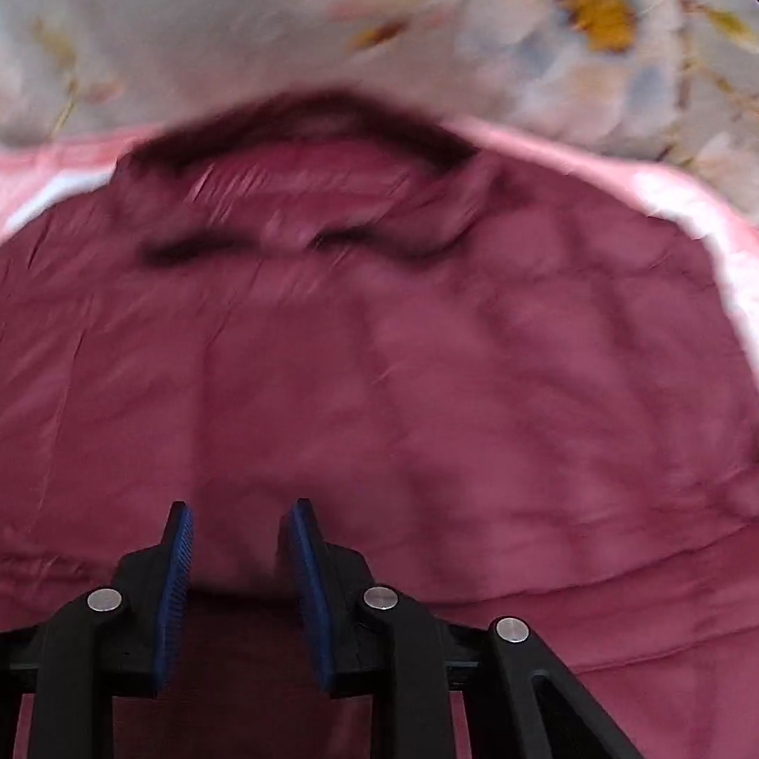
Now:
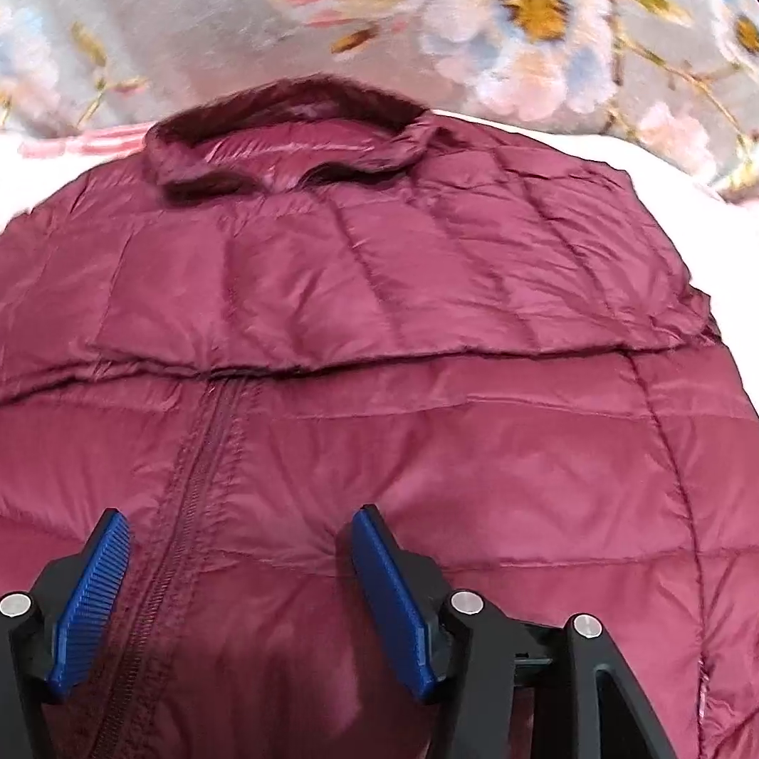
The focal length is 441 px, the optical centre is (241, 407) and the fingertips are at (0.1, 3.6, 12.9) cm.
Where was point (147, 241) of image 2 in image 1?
[109, 332]
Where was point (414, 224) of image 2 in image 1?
[456, 339]
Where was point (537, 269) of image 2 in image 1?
[601, 426]
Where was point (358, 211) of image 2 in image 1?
[384, 309]
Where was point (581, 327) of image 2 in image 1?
[643, 540]
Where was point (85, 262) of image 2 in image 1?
[34, 356]
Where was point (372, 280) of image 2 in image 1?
[396, 434]
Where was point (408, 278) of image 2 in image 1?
[442, 436]
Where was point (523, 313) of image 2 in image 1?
[578, 513]
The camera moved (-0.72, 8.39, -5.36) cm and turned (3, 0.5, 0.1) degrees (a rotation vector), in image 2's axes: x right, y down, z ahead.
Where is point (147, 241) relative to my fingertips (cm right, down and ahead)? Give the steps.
Match in image 1: (109, 332)
Lens distortion: too large to triangulate
Depth by eye ≈ 26.8 cm
Right of the camera ≈ -6.1 cm
Down from the camera ≈ -10.8 cm
Offset = (right, down, depth) - fingertips = (-6.1, -10.8, 26.8) - (0.1, 3.6, 12.9) = (-6.2, -14.4, 13.9) cm
Between the fingers? no
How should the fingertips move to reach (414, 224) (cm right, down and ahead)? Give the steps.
Match in image 1: (456, 339)
Lens distortion: too large to triangulate
Depth by eye ≈ 21.4 cm
Right of the camera ≈ 9.5 cm
Down from the camera ≈ -10.1 cm
Offset = (right, down, depth) - fingertips = (9.5, -10.1, 21.4) - (0.1, 3.6, 12.9) = (9.4, -13.7, 8.5) cm
Between the fingers? no
